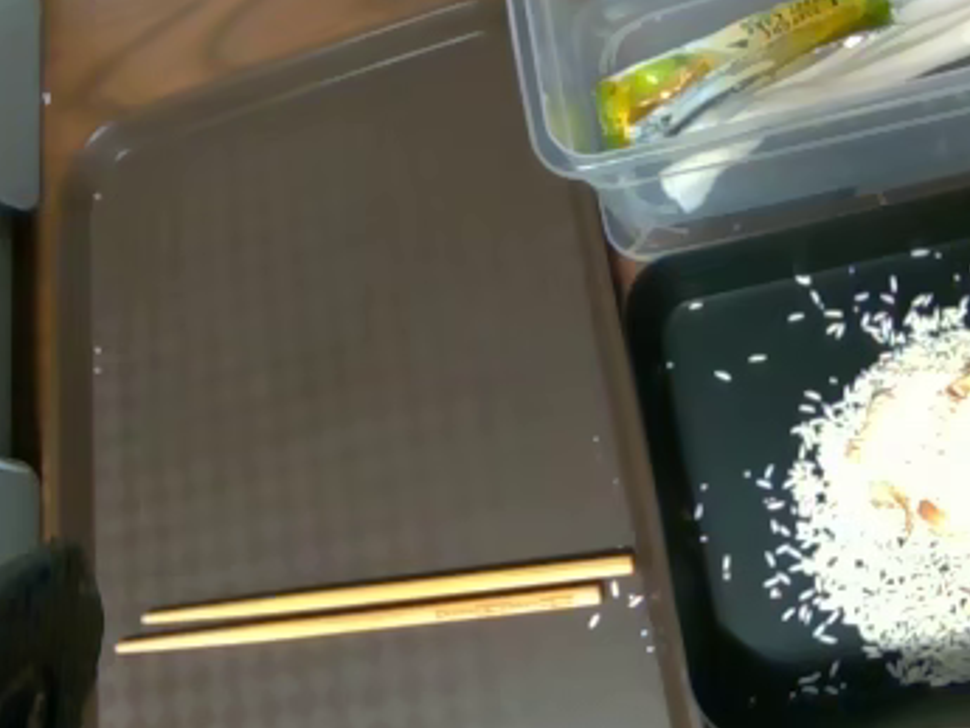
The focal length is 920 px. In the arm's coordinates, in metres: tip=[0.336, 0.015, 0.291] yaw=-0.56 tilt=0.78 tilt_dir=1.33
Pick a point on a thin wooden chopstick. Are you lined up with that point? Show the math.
Thin wooden chopstick: at (518, 577)
Where the gripper would land, going straight down: (755, 589)
Gap right in the image ≈ -0.099 m
Gap up in the image ≈ 0.004 m
Image right, in the arm's axes = (cos(yaw), sin(yaw)) = (cos(-0.56), sin(-0.56)) = (0.847, -0.531)
Image up, in the arm's axes = (-sin(yaw), cos(yaw)) = (0.531, 0.847)
Move = gap right × image right + gap up × image up = -0.099 × (0.847, -0.531) + 0.004 × (0.531, 0.847) = (-0.082, 0.056) m
Goal = tip + move = (0.336, 0.015) + (-0.082, 0.056) = (0.254, 0.071) m
Distance to move = √((-0.082)² + 0.056²) = 0.099 m
Lined up (within 0.02 m)? 0.099 ≥ 0.02, so no
